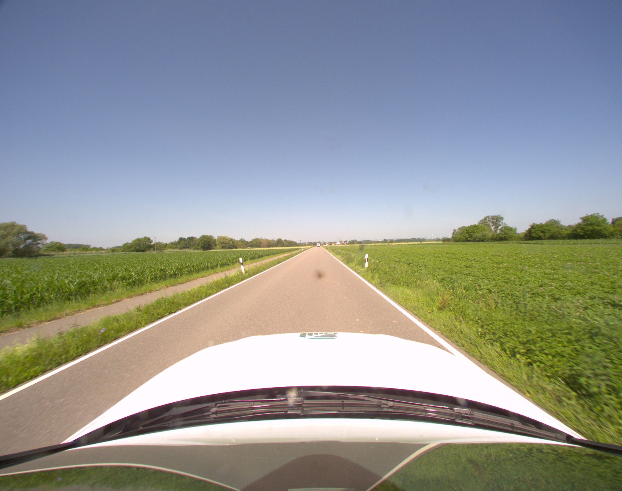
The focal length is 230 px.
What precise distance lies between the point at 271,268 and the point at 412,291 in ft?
39.2

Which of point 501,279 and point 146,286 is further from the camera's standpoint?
point 146,286

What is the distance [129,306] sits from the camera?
7.83 meters

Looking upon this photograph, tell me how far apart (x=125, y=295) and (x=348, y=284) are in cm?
897

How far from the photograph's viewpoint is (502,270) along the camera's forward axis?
1071 centimetres

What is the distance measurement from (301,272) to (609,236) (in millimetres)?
109001

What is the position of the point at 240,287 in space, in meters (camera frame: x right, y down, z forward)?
(-2.94, 1.70, 9.15)

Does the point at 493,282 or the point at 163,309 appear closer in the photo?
the point at 163,309

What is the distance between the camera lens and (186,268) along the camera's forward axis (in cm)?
1668

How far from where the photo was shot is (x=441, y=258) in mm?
19121

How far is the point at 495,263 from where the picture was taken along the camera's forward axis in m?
15.0

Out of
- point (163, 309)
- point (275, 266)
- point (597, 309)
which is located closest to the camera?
point (597, 309)

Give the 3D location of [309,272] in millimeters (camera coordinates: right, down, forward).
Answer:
(-321, 1554, 12675)

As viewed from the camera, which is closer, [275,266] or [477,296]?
[477,296]

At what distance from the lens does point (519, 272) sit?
9.86 m

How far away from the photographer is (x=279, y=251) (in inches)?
2070

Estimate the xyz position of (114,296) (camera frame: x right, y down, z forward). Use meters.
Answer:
(-7.90, 2.04, 9.13)

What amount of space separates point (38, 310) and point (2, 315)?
0.69m

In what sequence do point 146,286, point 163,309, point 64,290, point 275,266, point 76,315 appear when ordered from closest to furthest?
point 163,309 < point 76,315 < point 64,290 < point 146,286 < point 275,266

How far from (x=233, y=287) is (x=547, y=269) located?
14476 millimetres

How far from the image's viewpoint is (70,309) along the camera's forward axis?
743 centimetres

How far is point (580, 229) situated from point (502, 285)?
10890 centimetres

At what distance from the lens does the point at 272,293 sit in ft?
24.9
